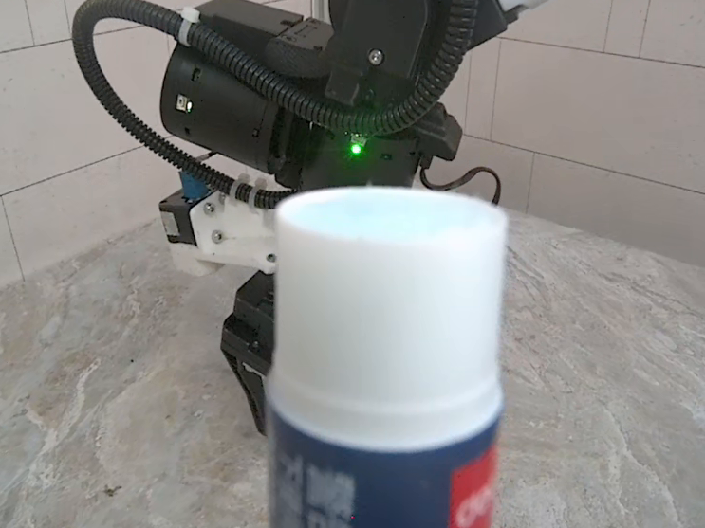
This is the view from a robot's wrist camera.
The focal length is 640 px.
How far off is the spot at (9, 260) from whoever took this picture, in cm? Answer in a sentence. The distance from the camera to the spot at (9, 260) is 63.8 cm.
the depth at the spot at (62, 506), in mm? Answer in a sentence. From where the picture was taken, the spot at (62, 506) is about 408 mm away.
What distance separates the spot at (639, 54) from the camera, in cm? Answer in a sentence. The spot at (639, 54) sits 65.8 cm from the camera.
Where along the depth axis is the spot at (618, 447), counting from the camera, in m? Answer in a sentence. The camera sees the spot at (618, 447) at a depth of 0.443 m.
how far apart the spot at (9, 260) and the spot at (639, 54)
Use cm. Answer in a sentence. The real-world distance between the spot at (9, 260) and the spot at (639, 54) is approximately 67.7 cm.
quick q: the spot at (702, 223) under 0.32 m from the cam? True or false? false
